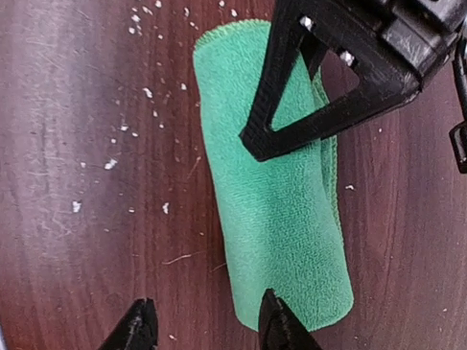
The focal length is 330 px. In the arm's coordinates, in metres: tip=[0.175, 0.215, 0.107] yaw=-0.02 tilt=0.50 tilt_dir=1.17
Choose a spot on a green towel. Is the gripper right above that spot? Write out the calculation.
Green towel: at (277, 203)
Spot straight below the gripper: (176, 240)
Offset right in the image ≈ 0.040 m
Offset up in the image ≈ 0.028 m
Image right, in the arm's axes = (cos(yaw), sin(yaw)) = (cos(-0.02), sin(-0.02)) = (1.000, -0.020)
Image up, in the arm's axes = (-sin(yaw), cos(yaw)) = (0.020, 1.000)
Move = offset right × image right + offset up × image up = 0.040 × (1.000, -0.020) + 0.028 × (0.020, 1.000) = (0.041, 0.027) m
Goal = tip + move = (0.175, 0.215) + (0.041, 0.027) = (0.216, 0.242) m
Length of the move = √(0.041² + 0.027²) = 0.049 m
Lined up (within 0.02 m)? 0.049 ≥ 0.02, so no
